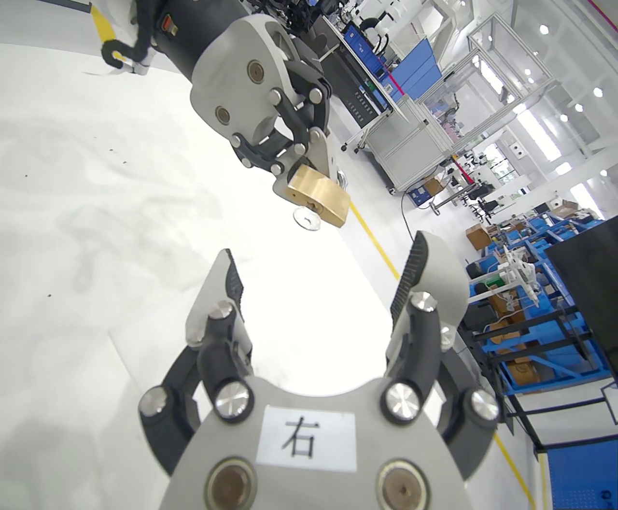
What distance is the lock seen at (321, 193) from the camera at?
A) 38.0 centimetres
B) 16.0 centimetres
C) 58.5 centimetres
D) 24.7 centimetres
B
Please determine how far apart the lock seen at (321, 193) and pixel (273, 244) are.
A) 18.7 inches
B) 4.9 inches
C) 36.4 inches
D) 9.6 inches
D
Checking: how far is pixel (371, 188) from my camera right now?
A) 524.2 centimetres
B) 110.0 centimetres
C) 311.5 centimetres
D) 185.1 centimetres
C
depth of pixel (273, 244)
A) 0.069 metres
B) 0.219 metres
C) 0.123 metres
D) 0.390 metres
D
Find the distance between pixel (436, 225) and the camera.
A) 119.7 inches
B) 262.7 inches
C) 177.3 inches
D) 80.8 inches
C
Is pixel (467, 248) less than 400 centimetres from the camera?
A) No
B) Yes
A
